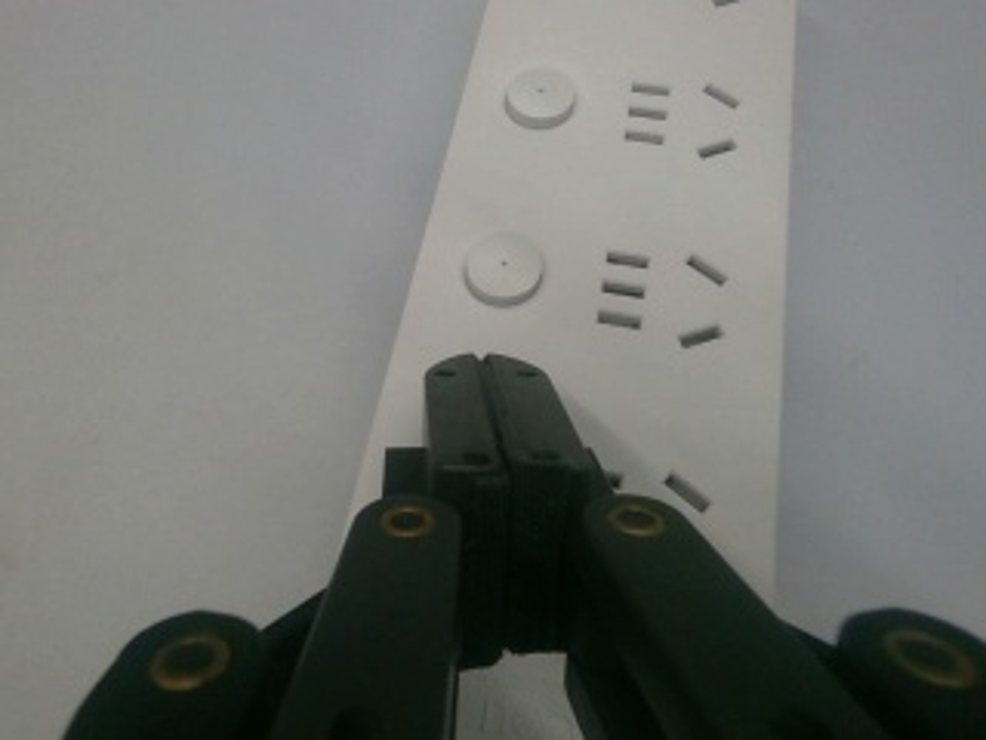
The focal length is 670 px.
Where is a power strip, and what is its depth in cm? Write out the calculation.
Pixel: (599, 269)
Edges: (414, 283), (780, 299)
Size in the image = sqrt((780 - 414)**2 + (299 - 283)**2) = 366 px
Real size ~ 6.9 cm
Distance from the camera = focal length * real size / size in the image = 670 * 6.9 / 366 = 12.6 cm
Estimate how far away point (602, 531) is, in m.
0.070
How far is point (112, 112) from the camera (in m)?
0.193
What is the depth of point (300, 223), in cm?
17.5
